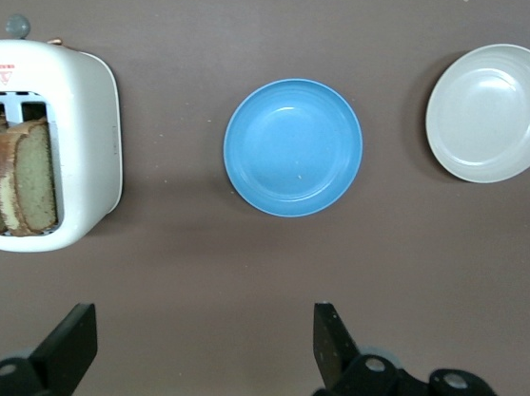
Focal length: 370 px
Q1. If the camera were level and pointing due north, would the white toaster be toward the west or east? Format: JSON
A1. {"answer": "west"}

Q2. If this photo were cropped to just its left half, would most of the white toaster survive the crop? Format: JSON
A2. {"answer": "yes"}

